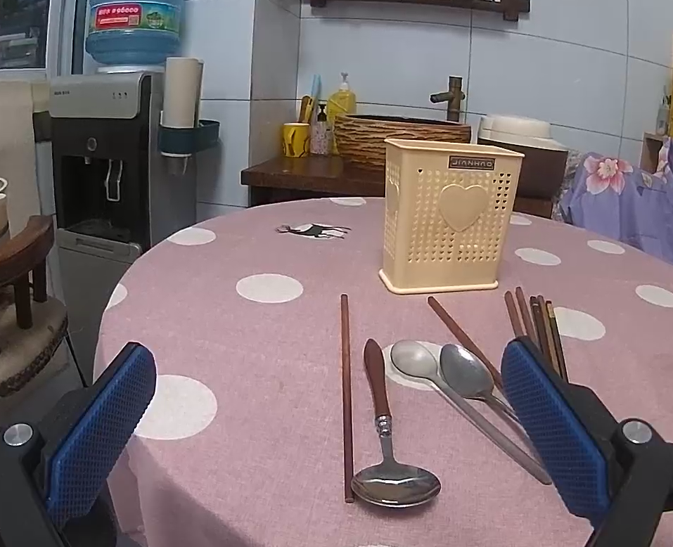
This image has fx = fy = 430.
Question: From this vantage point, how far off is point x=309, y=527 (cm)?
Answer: 19.2 cm

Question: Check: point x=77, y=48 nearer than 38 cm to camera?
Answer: no

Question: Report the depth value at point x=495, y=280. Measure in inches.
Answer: 18.6 in

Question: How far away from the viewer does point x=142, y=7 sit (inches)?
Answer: 31.6 in

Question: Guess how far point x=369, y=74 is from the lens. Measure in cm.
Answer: 133.5 cm

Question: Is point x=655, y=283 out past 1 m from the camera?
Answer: no

